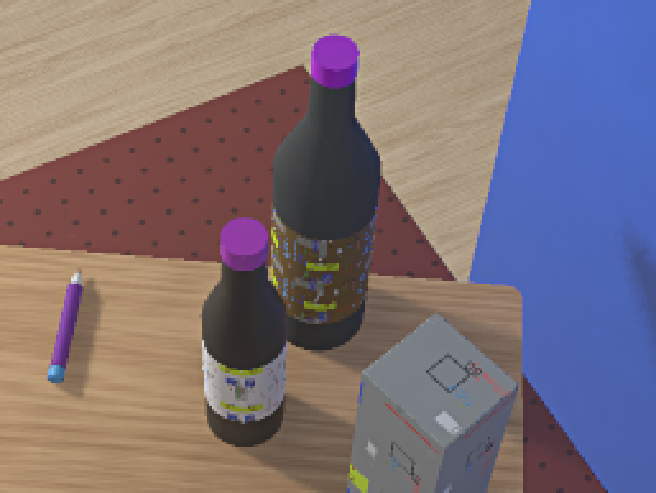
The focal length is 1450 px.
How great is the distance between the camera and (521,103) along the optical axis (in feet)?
5.080

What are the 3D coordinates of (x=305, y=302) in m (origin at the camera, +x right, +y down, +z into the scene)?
(-0.017, 0.042, 1.093)

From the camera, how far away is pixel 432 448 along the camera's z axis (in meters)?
0.881

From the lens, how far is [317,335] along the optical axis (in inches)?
44.41

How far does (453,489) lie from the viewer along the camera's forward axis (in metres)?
0.946

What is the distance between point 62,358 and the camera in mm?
1118

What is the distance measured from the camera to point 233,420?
1.061m

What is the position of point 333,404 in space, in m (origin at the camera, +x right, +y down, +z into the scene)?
(0.004, 0.122, 1.119)

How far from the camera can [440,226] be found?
2.392 m

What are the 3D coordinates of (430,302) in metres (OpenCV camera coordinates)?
(0.083, 0.046, 1.178)

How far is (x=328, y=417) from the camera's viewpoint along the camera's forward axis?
111.2 centimetres

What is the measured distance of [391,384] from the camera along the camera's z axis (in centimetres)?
89.2
